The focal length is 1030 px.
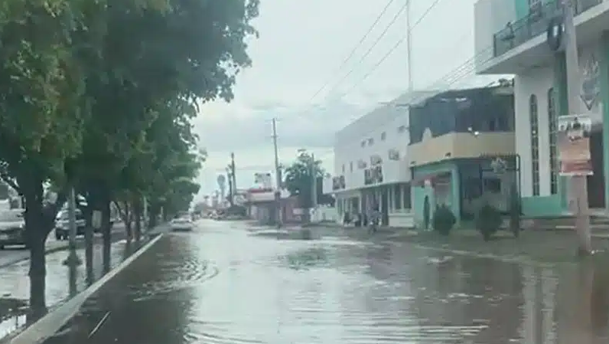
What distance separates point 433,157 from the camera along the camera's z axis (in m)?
51.8

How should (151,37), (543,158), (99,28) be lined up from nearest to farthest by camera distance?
1. (99,28)
2. (151,37)
3. (543,158)

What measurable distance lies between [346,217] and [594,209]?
40.9 metres

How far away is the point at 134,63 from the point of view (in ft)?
47.2

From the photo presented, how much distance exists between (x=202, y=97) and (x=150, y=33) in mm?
2357

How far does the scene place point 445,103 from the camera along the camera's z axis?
53.4m

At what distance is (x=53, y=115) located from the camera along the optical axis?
11024 millimetres

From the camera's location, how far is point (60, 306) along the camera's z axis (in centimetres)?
1793

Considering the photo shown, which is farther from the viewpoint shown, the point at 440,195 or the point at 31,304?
the point at 440,195

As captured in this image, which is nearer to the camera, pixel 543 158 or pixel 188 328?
pixel 188 328

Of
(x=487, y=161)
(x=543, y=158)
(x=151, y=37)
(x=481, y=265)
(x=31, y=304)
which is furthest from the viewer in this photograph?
(x=487, y=161)

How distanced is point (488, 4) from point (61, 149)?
34.2m

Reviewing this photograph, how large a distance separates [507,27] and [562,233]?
31.2ft

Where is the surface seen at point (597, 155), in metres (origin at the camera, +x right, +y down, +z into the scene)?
(10.88, -0.59, 38.31)

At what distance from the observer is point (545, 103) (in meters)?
41.7

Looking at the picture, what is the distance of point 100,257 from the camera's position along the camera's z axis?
35.3 m

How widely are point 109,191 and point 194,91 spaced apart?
1535 cm

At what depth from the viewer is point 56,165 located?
45.1 ft

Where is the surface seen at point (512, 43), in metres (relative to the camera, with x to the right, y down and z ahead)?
(8.10, -4.99, 40.20)

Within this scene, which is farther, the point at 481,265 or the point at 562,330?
the point at 481,265

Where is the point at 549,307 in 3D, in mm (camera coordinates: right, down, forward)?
(3933, 2173, 16507)

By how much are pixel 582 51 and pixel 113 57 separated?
2673 centimetres

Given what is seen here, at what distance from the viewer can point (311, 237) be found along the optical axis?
53.4 meters
